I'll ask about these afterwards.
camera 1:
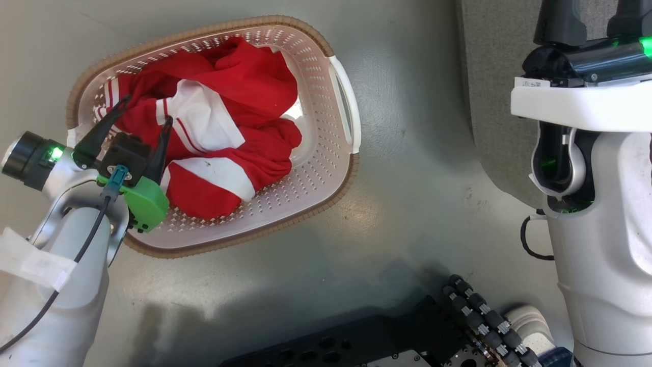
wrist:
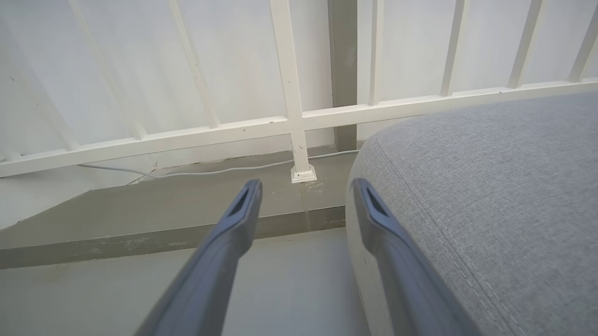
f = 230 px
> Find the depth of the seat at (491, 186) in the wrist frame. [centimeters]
16.7 cm
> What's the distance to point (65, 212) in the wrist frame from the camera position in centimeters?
66.5 cm
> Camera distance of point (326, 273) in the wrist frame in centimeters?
48.0 cm
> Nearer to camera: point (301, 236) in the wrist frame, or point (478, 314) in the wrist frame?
Point (478, 314) in the wrist frame
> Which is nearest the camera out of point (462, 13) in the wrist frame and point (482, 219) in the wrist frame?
Point (482, 219) in the wrist frame
